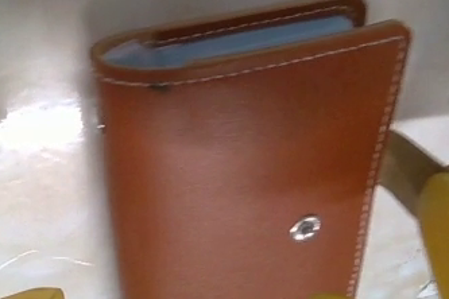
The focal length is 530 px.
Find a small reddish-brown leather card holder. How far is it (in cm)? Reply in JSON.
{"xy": [246, 121], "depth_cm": 11.6}
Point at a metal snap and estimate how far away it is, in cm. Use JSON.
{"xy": [305, 229], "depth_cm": 14.1}
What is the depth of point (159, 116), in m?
0.108
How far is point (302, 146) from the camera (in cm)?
12.5
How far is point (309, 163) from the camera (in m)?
0.129
